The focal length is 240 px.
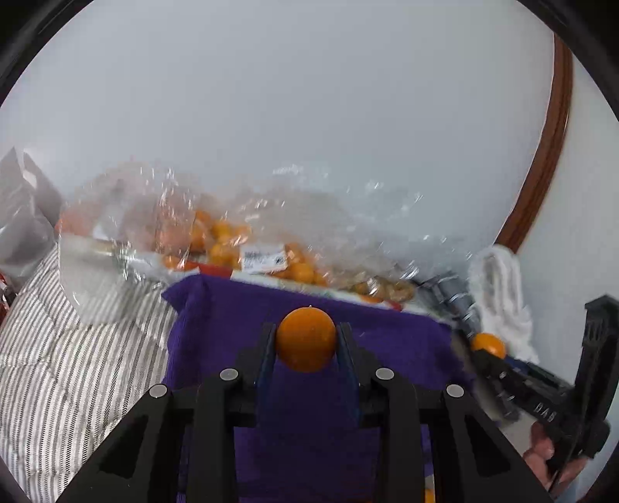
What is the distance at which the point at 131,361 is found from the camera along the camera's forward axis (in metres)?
0.157

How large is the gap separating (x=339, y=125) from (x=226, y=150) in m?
0.168

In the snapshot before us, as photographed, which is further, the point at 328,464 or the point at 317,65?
the point at 317,65

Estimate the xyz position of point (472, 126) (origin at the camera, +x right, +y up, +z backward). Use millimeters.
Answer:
(331, 282, -321)

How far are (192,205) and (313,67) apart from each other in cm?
25.3

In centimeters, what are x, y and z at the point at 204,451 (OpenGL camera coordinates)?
(-2.6, -4.7, -4.3)

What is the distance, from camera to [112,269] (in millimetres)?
202

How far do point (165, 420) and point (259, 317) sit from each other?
18.8 cm

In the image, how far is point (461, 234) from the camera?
48.1cm

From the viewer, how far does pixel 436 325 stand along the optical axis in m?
0.308

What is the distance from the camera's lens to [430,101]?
29.0 cm

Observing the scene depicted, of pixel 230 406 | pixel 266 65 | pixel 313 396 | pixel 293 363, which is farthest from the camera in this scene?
pixel 266 65

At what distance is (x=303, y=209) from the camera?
32.5 centimetres

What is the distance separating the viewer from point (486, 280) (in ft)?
1.246

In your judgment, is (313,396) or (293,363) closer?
(293,363)

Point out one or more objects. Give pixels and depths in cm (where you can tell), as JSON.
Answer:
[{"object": "small orange fruit", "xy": [306, 339], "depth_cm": 10.4}, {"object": "striped bedsheet", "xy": [58, 348]}, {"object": "purple cloth", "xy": [240, 310], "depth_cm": 23.3}]

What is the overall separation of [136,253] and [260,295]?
14.7 centimetres

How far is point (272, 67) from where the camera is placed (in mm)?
236
